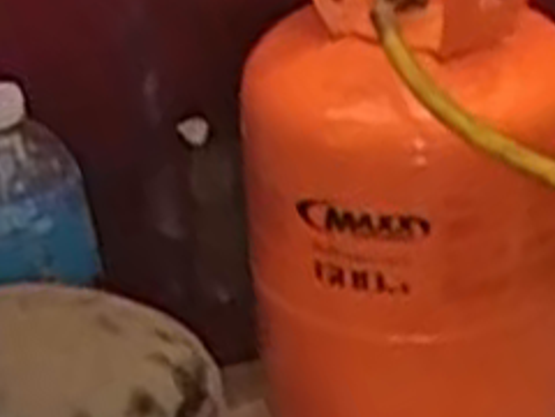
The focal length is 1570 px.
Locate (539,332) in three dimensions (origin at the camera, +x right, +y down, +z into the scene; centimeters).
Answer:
(14.5, 6.8, 85.8)

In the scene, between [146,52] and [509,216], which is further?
[146,52]

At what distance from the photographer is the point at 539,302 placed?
0.842 metres

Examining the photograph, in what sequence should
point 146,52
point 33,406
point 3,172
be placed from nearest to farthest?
point 33,406
point 3,172
point 146,52

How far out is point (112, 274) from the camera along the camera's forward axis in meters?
0.924

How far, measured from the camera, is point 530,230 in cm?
80.6

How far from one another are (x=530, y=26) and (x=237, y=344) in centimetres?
32.6

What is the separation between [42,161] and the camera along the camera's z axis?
86.3cm

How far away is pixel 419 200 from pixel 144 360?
6.24 inches

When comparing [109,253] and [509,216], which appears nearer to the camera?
[509,216]

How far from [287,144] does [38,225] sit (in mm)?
160

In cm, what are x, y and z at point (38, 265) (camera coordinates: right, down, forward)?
(-13.1, 3.1, 87.2)

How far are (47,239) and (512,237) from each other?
256mm

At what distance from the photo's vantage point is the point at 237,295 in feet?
3.313

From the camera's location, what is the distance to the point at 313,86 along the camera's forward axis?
79.3 cm

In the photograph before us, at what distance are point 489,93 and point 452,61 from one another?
1.17 inches

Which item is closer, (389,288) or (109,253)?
(389,288)

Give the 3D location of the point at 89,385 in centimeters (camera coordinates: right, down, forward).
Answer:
(-9.1, 8.6, 77.3)

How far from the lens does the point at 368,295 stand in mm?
811

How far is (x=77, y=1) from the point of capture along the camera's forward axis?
0.956m

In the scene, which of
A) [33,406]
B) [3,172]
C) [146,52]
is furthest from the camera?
[146,52]

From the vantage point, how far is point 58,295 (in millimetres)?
808

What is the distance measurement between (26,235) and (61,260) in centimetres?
2.7
